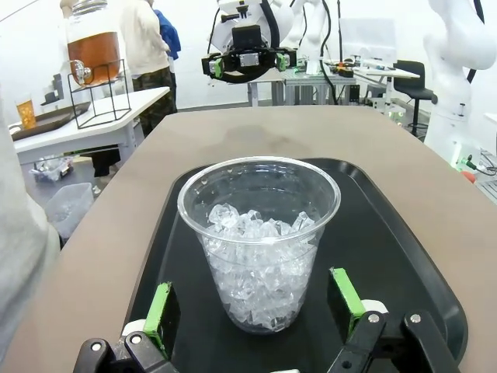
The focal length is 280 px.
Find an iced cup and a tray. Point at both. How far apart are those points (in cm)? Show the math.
Iced cup: pixel (258, 211), depth ≈ 19.9 cm
Tray: pixel (366, 240), depth ≈ 27.4 cm
Offset in the image plane ≈ 11.9 cm
Depth offset = 27.4 - 19.9 = 7.5 cm
Distance = √(offset in the image plane² + depth offset²) = √(11.9² + 7.5²) = 14.1 cm
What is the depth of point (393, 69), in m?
2.129
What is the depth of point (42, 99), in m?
2.906
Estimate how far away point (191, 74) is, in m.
3.725
